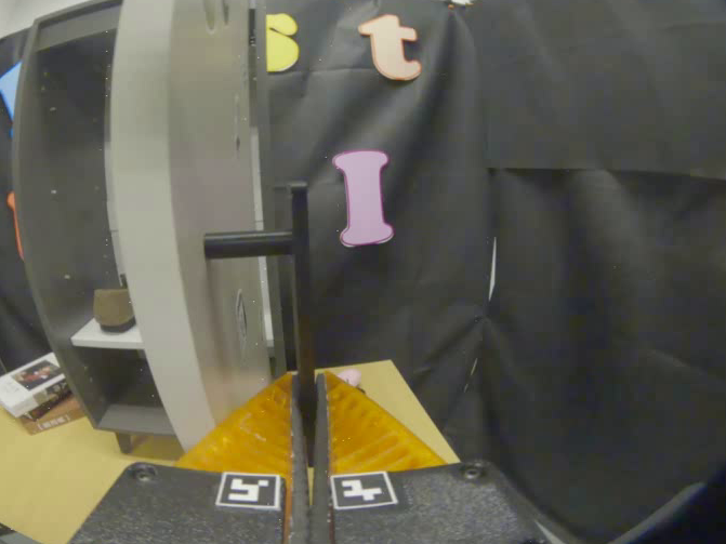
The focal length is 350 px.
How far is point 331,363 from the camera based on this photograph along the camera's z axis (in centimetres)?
123.4

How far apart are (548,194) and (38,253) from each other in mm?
1207

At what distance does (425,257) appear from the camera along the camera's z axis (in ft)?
3.92

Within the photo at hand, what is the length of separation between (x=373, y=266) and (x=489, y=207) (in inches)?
19.13

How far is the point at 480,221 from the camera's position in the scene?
120.5 centimetres

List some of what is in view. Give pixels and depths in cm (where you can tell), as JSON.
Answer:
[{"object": "white shelf", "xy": [106, 336], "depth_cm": 46.4}, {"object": "light wooden floor board", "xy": [55, 476]}, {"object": "black door handle", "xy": [297, 280]}, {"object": "shoe cabinet door", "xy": [180, 173]}]

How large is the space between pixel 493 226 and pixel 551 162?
0.37 m

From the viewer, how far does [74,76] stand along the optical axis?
0.40 meters

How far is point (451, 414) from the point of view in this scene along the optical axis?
145.6cm

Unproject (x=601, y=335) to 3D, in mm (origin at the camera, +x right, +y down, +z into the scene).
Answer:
(656, 205, 793)

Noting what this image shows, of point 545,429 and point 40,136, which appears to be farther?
point 545,429

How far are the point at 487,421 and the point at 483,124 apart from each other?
1.29 m

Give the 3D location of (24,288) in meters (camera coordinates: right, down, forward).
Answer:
(-1.050, 0.085, 0.737)

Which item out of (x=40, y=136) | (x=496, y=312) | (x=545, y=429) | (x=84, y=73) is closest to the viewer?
(x=40, y=136)

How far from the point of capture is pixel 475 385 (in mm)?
1388

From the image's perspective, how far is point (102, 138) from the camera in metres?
0.56

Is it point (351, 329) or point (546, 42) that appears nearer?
point (546, 42)

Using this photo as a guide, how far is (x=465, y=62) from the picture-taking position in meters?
1.03
